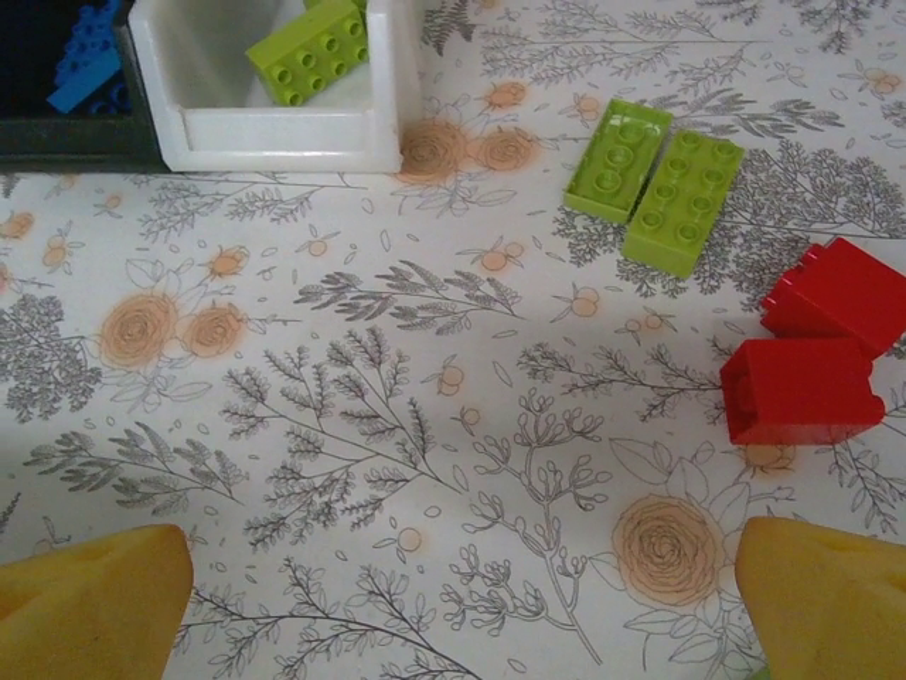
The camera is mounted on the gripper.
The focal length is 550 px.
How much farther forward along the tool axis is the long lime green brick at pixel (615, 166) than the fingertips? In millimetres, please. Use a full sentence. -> The long lime green brick at pixel (615, 166) lies ahead of the gripper tips, along the gripper axis, by 200 millimetres.
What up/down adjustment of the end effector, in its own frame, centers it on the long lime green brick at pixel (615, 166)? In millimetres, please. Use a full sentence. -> In the gripper's own frame, the vertical correction needed to align with the long lime green brick at pixel (615, 166) is 36 millimetres up.
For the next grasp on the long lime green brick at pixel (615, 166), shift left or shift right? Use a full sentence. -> Relative to the end effector, the long lime green brick at pixel (615, 166) falls on the right.
